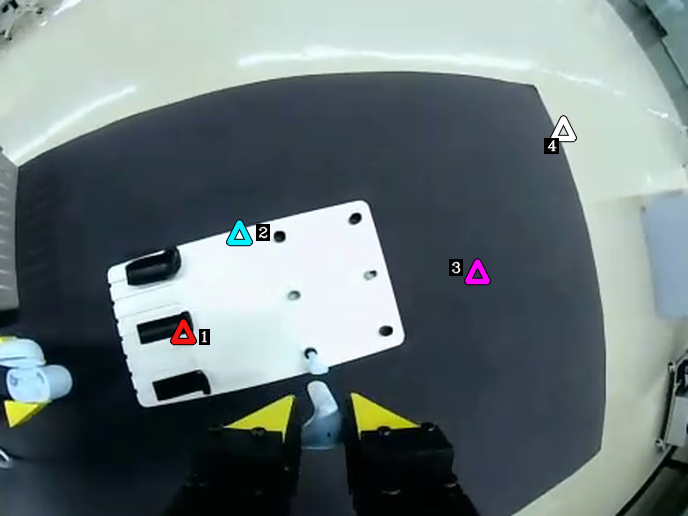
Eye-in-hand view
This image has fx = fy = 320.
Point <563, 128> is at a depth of 44.9 centimetres.
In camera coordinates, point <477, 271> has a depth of 36.1 centimetres.
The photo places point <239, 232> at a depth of 31.6 centimetres.
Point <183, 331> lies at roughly 27.4 centimetres from the camera.
